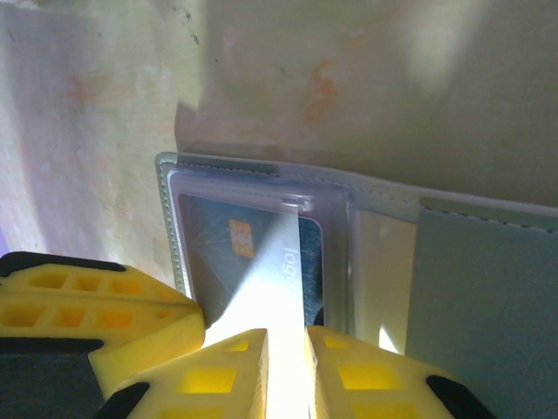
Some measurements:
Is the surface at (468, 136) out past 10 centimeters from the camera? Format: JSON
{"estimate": false}
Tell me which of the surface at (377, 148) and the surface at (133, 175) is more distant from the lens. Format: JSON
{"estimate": "surface at (133, 175)"}
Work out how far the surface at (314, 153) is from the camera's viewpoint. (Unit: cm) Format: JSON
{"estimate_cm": 8.9}
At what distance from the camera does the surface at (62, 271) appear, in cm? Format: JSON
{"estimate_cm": 11.9}
